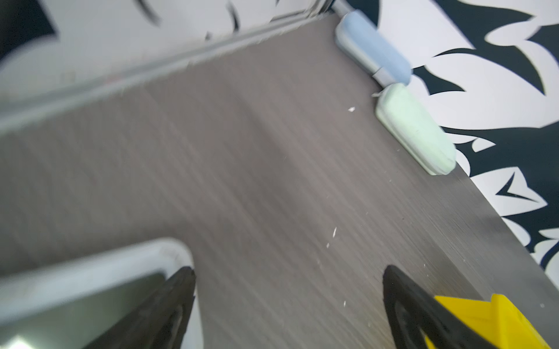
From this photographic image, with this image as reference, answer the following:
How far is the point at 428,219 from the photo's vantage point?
1.050 feet

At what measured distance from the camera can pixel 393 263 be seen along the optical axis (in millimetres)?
251

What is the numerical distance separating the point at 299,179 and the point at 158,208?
0.143m

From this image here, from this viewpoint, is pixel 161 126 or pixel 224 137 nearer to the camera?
pixel 161 126

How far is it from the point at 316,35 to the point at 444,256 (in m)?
0.415

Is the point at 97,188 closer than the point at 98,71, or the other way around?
the point at 97,188

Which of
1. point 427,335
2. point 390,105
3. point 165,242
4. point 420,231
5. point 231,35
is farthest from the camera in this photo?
point 390,105

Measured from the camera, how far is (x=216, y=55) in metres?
0.247

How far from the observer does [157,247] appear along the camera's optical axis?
141 millimetres

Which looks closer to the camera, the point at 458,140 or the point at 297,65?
the point at 297,65

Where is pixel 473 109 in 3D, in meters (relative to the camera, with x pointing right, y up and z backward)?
(0.414, 0.123, -0.417)

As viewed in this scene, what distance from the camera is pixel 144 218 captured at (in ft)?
0.498

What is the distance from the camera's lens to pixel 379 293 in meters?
0.225

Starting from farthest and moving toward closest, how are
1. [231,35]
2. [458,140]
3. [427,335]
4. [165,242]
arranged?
[458,140] → [231,35] → [165,242] → [427,335]

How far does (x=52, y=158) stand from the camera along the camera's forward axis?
14.1 cm

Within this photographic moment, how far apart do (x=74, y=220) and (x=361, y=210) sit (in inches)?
11.00

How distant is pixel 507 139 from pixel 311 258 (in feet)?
1.678

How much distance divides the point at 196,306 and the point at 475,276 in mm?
432

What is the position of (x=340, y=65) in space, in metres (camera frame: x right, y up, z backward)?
(0.113, 0.186, -0.366)

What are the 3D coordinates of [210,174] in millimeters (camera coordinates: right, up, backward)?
(-67, -3, -187)

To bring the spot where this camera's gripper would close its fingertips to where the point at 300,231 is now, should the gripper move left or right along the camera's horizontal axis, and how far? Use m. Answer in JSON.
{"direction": "right", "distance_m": 0.021}

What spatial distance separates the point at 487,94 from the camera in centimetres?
39.2

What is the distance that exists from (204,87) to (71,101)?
0.111 meters

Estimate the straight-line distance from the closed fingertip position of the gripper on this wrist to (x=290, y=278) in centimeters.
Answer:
10.1

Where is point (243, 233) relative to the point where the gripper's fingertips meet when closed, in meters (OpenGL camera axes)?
(-0.034, -0.004, -0.085)

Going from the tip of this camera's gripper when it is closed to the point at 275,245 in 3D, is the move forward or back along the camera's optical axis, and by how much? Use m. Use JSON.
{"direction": "forward", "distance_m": 0.095}

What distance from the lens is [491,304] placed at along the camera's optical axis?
20.1 cm
